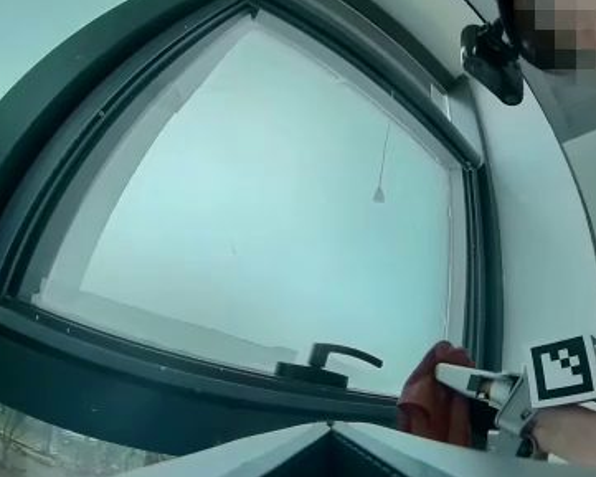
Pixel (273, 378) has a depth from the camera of eleven inches.
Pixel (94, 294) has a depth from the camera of eleven inches.
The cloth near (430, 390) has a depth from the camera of nine inches.
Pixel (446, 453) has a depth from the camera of two inches.
